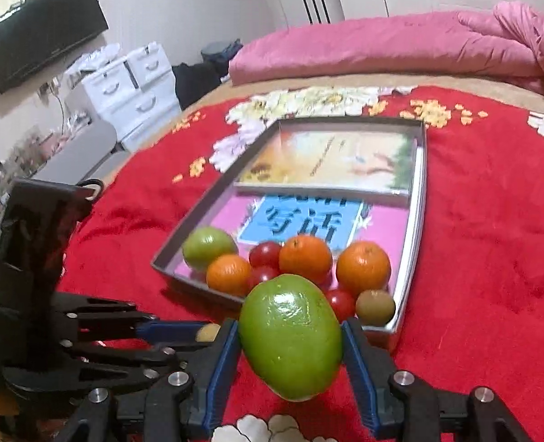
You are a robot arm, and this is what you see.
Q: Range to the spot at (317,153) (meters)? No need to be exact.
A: Roughly 0.35 meters.
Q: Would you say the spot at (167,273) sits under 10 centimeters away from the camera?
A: No.
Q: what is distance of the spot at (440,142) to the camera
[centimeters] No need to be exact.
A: Roughly 31 centimeters.
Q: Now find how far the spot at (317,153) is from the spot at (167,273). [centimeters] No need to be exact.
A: Roughly 23 centimeters.
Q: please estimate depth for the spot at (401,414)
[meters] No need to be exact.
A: Roughly 0.06 meters.
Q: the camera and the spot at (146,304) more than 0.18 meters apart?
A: Yes.
